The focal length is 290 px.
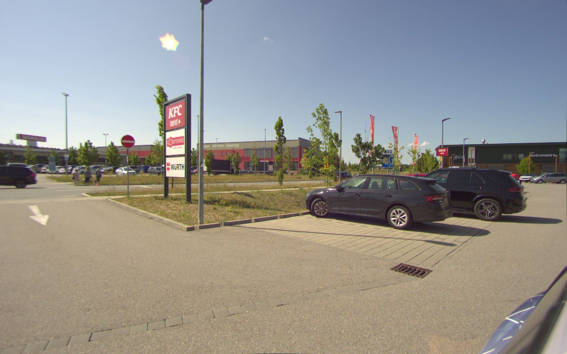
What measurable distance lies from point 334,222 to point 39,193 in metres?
18.8

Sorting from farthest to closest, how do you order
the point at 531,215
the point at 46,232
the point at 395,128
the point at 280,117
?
the point at 395,128 > the point at 280,117 > the point at 531,215 > the point at 46,232

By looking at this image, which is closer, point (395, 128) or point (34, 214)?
point (34, 214)

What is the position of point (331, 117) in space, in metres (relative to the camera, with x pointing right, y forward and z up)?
(3.21, 18.31, 3.36)

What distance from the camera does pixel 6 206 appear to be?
35.7 ft

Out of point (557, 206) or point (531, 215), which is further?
point (557, 206)

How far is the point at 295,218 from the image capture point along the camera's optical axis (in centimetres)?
935

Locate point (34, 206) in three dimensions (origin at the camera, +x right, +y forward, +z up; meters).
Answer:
(-8.99, 10.77, -1.17)

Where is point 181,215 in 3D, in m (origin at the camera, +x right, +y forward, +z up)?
(-3.10, 9.25, -1.26)

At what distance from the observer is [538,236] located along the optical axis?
7.12 meters

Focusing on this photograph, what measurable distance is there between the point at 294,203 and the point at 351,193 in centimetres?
1080

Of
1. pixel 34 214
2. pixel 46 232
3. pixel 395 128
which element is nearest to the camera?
pixel 46 232

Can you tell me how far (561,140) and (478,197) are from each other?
91072mm

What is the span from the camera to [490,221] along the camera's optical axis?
951 cm

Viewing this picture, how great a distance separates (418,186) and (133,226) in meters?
7.59

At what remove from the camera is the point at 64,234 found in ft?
21.5

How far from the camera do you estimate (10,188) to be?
69.3 ft

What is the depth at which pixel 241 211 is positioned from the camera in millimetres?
10124

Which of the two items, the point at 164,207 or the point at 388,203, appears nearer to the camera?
the point at 388,203

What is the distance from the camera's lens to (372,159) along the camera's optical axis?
74.4 ft

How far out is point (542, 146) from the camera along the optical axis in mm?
76958

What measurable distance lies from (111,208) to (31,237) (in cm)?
465

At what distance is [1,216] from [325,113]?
51.2 ft
